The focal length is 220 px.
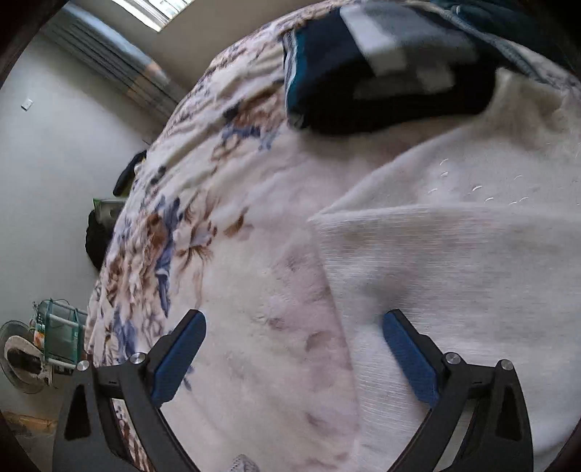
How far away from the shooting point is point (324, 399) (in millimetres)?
103

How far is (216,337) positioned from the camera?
15.9 cm

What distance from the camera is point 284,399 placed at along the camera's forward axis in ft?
0.371

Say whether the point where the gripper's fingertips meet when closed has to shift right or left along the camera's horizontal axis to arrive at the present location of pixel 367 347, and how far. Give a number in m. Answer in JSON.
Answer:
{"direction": "right", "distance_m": 0.040}

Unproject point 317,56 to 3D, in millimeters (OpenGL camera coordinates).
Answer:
(23, 180, -152)

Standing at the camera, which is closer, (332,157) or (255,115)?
(332,157)

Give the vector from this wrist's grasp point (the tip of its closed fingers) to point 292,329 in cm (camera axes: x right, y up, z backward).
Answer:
(0.0, -1.6, 0.0)

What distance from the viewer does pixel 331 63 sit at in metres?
0.135

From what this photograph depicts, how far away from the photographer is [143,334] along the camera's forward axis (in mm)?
215

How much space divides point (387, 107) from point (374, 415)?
21.2 centimetres

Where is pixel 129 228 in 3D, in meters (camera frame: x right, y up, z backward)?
(-0.328, 0.037, -0.360)

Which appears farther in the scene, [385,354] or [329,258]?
[329,258]

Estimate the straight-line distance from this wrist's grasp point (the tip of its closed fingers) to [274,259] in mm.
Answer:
40

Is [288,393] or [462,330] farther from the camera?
[288,393]

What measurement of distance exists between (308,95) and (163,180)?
30.0cm

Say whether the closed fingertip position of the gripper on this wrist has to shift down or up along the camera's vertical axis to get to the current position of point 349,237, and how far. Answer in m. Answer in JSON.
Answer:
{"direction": "up", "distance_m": 0.040}

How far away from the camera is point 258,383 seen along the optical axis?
0.126 meters

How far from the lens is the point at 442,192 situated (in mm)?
104

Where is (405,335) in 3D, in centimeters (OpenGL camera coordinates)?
(5.0, -3.9, -8.3)

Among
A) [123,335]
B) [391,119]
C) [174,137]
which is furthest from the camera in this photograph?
[174,137]

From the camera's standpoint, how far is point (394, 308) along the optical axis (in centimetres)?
10.6

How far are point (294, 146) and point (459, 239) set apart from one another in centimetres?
16.1

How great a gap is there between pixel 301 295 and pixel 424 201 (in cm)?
9.4

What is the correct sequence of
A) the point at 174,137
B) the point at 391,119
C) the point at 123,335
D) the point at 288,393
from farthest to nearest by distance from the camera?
the point at 174,137
the point at 123,335
the point at 391,119
the point at 288,393

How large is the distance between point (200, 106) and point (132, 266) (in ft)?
1.212

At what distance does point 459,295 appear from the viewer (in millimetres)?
87

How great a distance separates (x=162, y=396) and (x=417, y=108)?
236mm
